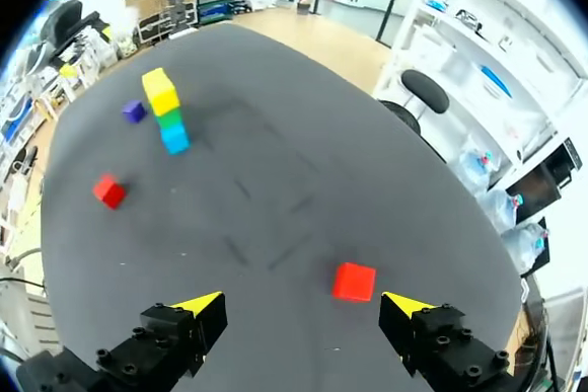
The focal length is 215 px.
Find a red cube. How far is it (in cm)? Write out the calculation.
Location: (354, 283)
Endpoints: (350, 301), (358, 264)
Apparent span = √((358 − 350)² + (301 − 264)²) = 38 px
Physical span ≈ 3.4 cm
Depth = focal length × physical span / apparent span = 215 × 3.4 / 38 = 19.2 cm
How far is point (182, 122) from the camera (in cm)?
22.1
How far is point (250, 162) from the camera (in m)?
0.248
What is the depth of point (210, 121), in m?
0.268
